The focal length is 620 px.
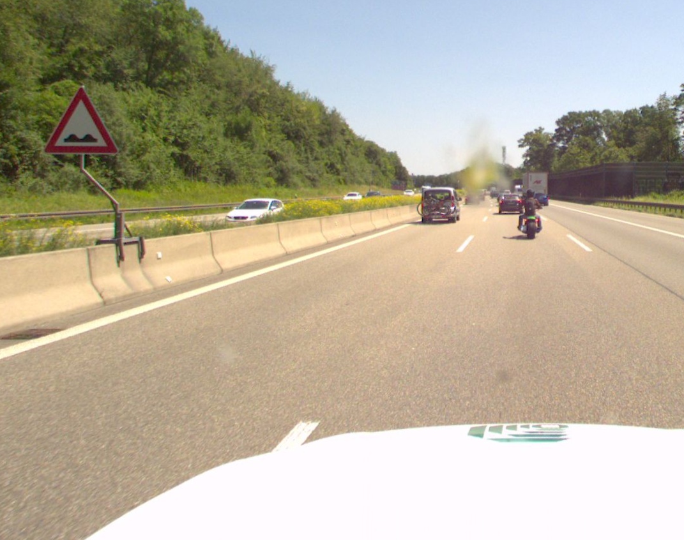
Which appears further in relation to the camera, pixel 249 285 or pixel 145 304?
pixel 249 285

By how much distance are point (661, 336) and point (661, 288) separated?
327cm

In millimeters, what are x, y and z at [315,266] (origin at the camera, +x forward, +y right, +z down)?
(14154, -397, -105)

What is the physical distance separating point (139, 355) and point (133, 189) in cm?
5684

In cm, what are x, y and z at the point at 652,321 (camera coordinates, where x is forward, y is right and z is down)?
(674, 363, 64)

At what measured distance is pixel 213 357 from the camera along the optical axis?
21.8 ft

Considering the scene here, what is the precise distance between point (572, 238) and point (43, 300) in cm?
1544

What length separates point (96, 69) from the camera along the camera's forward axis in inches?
2699

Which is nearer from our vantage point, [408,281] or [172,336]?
[172,336]

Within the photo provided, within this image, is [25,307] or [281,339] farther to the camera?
[25,307]

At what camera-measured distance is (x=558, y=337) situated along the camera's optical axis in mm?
6213

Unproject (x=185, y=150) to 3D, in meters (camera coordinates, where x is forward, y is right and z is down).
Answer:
(70.23, -15.19, -12.60)

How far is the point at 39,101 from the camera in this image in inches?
2097

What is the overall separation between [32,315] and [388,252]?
31.6 feet

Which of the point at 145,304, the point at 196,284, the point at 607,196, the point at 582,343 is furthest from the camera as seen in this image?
the point at 607,196

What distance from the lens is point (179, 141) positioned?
65.8 meters

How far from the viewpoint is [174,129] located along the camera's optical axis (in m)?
68.3

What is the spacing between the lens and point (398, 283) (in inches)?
434

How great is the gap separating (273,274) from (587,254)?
734 cm

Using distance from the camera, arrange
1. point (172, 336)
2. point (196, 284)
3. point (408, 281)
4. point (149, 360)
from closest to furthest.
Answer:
point (149, 360)
point (172, 336)
point (408, 281)
point (196, 284)

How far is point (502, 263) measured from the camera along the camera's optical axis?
1335 cm

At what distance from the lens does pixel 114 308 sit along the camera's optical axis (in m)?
9.85

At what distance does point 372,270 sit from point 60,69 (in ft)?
196
